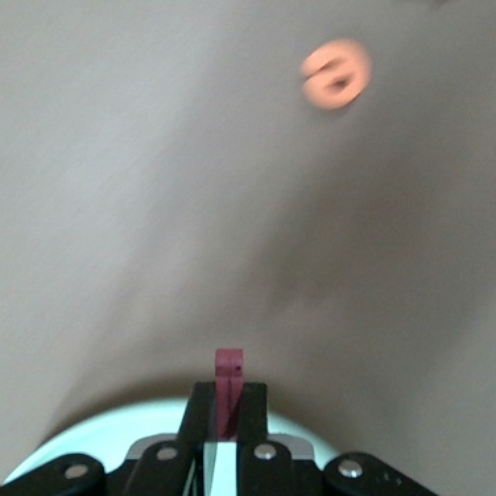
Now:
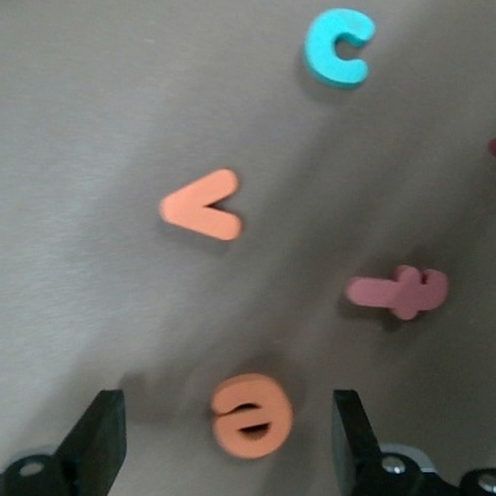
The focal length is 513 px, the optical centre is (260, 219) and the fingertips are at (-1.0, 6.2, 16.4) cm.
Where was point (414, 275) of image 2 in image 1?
out of view
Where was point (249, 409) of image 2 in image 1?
[334, 65]
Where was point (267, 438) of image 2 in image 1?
[351, 86]
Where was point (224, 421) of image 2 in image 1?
[312, 81]
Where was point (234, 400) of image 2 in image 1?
[321, 58]
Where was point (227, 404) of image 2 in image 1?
[314, 67]
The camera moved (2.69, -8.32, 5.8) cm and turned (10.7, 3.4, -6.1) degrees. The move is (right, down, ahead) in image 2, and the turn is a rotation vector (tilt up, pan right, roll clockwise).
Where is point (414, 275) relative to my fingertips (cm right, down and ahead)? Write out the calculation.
Match in image 1: out of view, so can't triangulate
Depth by eye ≈ 17.1 cm
Right of the camera = (x − centre x) × depth ÷ focal length = (414 − 260) × 17.1 ÷ 513 = 5.1 cm
Down from the camera = (y − centre y) × depth ÷ focal length = (275 − 219) × 17.1 ÷ 513 = 1.9 cm
From the fingertips = (right, down, depth) − fingertips = (5.1, 1.9, 17.1) − (-1.0, 6.2, 16.4) = (6.1, -4.3, 0.7) cm
Would the fingertips close on that exact spot? no
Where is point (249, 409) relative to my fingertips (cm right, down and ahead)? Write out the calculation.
Match in image 1: (334, 65)
Lens distortion: small
Without the rotation = (334, 65) rotated by (-10.7, -3.4, 6.1) degrees = (311, 172)
Disparity in y = 172 − 409 = -237 px
Pixels from centre = 172 − 219 = -47 px
Depth = (focal length × move down − pixels from centre × move ahead) ÷ disparity = (513 × (-8.32) − (-47) × 5.8) ÷ (-237) = (-4268.16 − (-272.6)) ÷ (-237) = -3995.56 ÷ (-237) = 16.9 cm
Right of the camera = (x − centre x) × depth ÷ focal length = (249 − 260) × 16.9 ÷ 513 = -0.4 cm
Down from the camera = (y − centre y) × depth ÷ focal length = (409 − 219) × 16.9 ÷ 513 = 6.3 cm
From the fingertips = (right, down, depth) − fingertips = (-0.4, 6.3, 16.9) − (-1.0, 6.2, 16.4) = (0.6, 0.1, 0.5) cm
Would the fingertips close on that exact spot? yes
